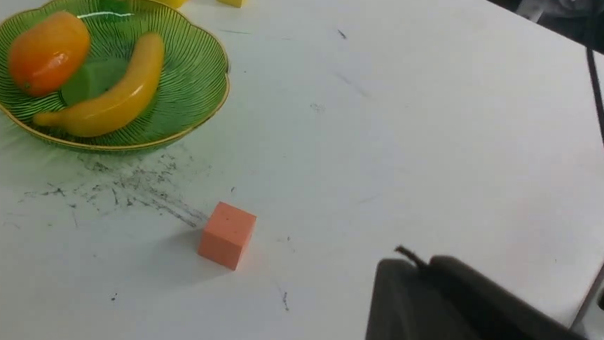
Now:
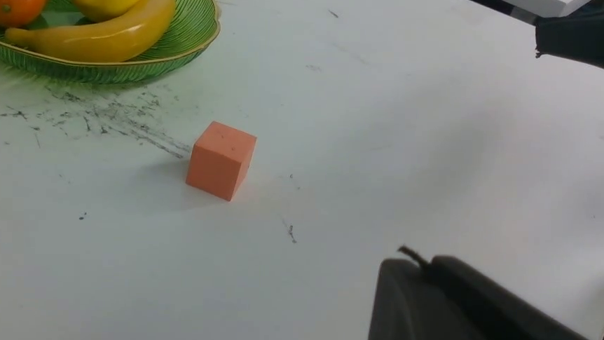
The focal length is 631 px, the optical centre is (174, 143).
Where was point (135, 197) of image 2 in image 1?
[155, 270]
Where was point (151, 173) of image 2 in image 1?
[168, 243]
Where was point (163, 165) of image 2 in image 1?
[179, 235]
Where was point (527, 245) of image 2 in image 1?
hidden
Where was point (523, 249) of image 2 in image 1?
hidden
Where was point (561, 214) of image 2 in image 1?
[526, 258]
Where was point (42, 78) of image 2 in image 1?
[75, 147]
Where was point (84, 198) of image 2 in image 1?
[114, 276]
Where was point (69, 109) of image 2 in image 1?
[100, 180]
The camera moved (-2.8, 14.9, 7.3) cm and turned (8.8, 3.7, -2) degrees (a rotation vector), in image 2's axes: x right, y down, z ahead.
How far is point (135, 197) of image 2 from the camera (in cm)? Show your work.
In image 1: (155, 270)
Lens distortion: small
Corrected for the turn = (155, 270) rotated by (-8.8, -3.7, 2) degrees = (106, 374)
Disparity in y = 374 - 197 = 177 px
Pixels from centre = 374 - 143 = 231 px
Depth = (focal length * move down - pixels from centre * move ahead) / disparity = (631 * 14.9 - 231 * 7.3) / 177 = (9401.9 - 1686.3) / 177 = 7715.6 / 177 = 43.6 cm
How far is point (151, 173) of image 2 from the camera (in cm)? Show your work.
In image 1: (168, 243)
Lens distortion: small
Corrected for the turn = (168, 243) rotated by (-8.8, -3.7, 2) degrees = (121, 345)
Disparity in y = 345 - 173 = 172 px
Pixels from centre = 345 - 143 = 202 px
Depth = (focal length * move down - pixels from centre * move ahead) / disparity = (631 * 14.9 - 202 * 7.3) / 172 = (9401.9 - 1474.6) / 172 = 7927.3 / 172 = 46.1 cm
